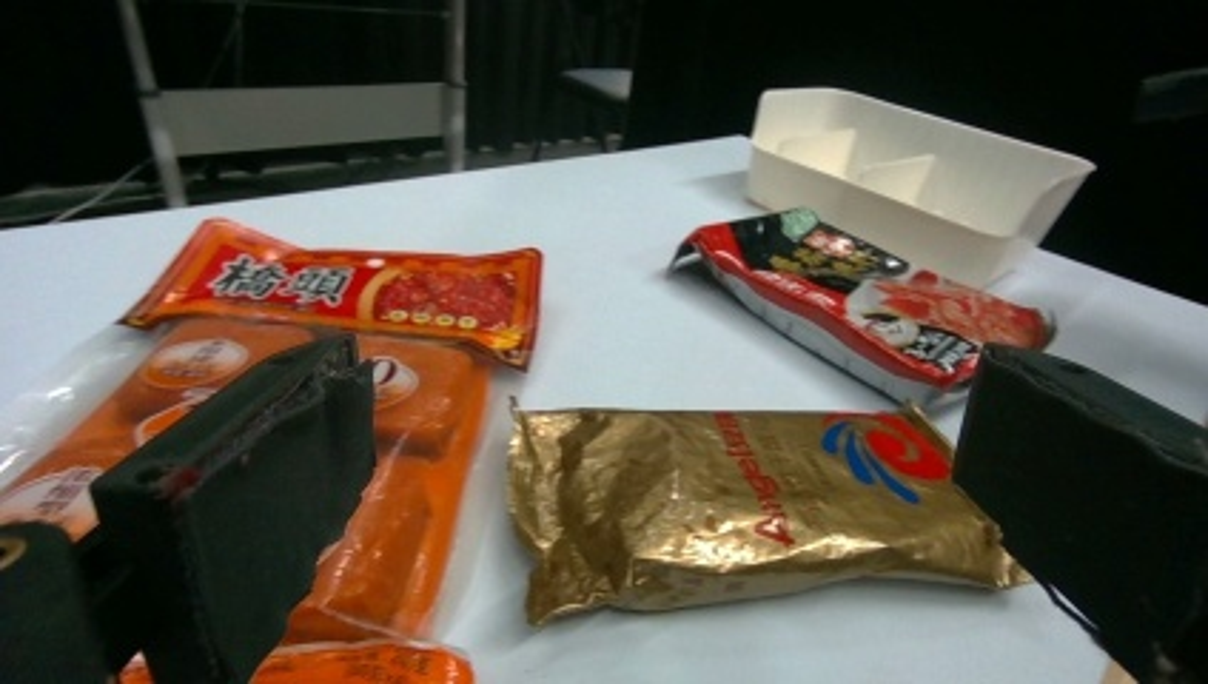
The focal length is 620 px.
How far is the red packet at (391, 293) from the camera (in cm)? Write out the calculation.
True size ~ 18.5 cm
Edge pixels: (166, 269), (537, 310)
Size in the image = sqrt((537 - 166)**2 + (310 - 269)**2) = 373 px
Depth = focal length * true size / size in the image = 620 * 18.5 / 373 = 30.8 cm
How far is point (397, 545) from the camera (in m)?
0.192
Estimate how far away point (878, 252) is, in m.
0.432
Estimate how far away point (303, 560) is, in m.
0.072
